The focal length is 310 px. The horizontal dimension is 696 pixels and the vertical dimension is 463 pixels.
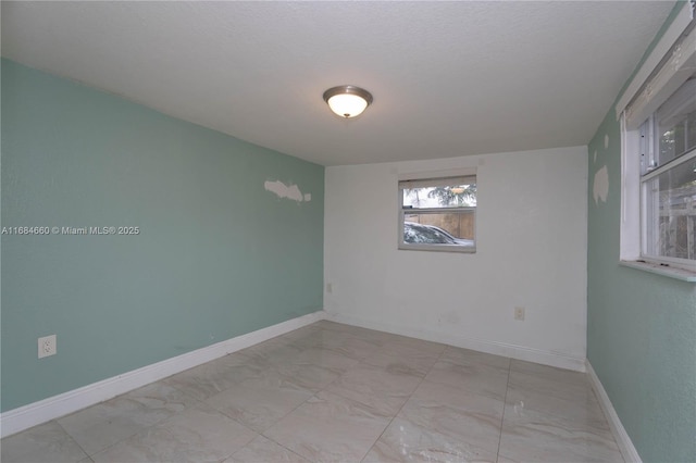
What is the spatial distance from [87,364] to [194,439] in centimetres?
97

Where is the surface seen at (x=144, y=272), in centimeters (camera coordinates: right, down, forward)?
(-160, 32, 240)

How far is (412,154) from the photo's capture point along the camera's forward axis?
3.53 meters

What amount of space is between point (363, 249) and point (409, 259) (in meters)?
0.64

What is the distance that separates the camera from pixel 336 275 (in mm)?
4324

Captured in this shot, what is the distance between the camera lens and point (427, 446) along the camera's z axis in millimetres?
1808

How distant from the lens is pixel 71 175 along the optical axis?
2023mm

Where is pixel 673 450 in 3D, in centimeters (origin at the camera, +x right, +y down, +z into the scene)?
(132, 89, 124)

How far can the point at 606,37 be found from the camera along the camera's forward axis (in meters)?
1.42

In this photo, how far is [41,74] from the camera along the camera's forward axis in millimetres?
1879

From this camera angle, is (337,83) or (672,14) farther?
(337,83)

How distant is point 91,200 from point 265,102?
1.38 meters

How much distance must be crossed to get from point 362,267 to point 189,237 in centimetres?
217

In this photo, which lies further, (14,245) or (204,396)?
(204,396)

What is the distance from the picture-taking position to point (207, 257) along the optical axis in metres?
2.87

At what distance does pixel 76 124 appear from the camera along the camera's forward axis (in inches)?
80.4

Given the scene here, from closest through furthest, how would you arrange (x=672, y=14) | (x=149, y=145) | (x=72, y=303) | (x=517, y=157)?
1. (x=672, y=14)
2. (x=72, y=303)
3. (x=149, y=145)
4. (x=517, y=157)

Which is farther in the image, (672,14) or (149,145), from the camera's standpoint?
(149,145)

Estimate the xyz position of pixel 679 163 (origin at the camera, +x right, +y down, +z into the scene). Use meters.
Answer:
(1.48, -0.30, 1.37)

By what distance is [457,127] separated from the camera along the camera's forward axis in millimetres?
2615

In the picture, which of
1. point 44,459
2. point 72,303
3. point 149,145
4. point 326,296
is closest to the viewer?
point 44,459

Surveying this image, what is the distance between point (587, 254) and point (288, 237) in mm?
3133

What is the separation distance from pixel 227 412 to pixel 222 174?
2.04 meters
